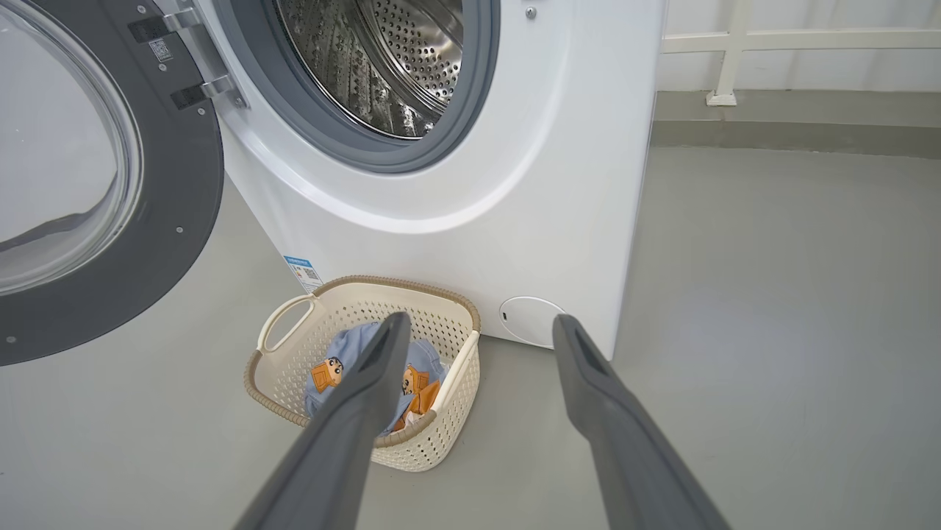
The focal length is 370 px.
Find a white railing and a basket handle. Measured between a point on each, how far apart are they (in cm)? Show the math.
White railing: at (733, 41), depth ≈ 80.9 cm
Basket handle: at (302, 299), depth ≈ 53.9 cm
Difference across the image ≈ 101.9 cm
Depth difference = 80.9 − 53.9 = 27.0 cm
Total distance = √(difference across the image² + depth difference²) = √(101.9² + 27.0²) = 105.4 cm
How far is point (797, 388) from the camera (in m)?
0.44
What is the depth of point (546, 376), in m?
0.52
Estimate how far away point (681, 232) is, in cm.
70.2
